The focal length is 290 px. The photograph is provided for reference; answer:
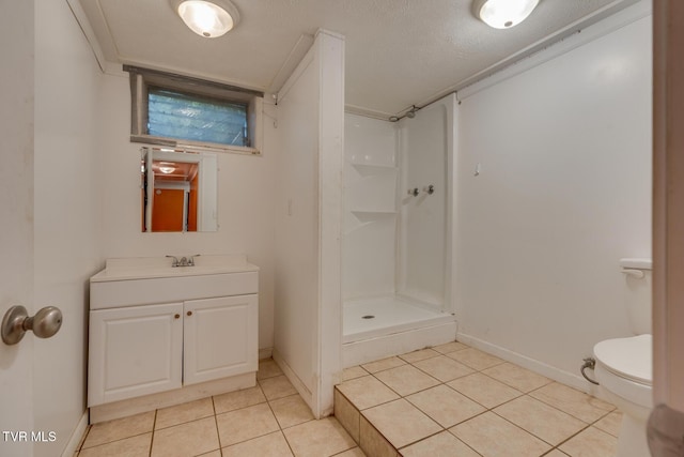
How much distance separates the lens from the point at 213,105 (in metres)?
2.39

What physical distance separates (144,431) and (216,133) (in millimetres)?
2031

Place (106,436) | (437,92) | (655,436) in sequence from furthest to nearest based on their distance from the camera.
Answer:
(437,92)
(106,436)
(655,436)

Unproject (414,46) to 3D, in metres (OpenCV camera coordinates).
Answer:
(0.46, -1.16, 1.88)

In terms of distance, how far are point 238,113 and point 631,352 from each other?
2851 mm

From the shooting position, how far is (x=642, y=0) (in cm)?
149

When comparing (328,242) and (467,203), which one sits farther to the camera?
(467,203)

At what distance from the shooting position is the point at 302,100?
6.48 feet

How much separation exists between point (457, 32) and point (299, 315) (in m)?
2.02

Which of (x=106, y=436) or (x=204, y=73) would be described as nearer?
(x=106, y=436)

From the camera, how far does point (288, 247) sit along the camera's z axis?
2.21 meters

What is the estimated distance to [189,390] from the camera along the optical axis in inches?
74.2

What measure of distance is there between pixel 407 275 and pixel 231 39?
257cm

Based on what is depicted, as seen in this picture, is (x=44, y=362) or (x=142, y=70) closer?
(x=44, y=362)

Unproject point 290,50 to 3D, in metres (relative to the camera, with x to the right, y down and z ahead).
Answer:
(-0.34, -1.15, 1.91)

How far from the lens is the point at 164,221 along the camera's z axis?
85.9 inches

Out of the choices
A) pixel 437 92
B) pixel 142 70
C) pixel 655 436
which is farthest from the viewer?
pixel 437 92

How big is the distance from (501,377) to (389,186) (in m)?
2.02

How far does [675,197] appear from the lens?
319mm

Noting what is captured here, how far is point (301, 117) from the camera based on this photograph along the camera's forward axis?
199cm

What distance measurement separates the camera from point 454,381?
1832mm

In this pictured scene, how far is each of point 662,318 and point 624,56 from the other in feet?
6.53

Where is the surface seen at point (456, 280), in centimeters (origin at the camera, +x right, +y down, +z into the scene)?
(98, 45, 251)
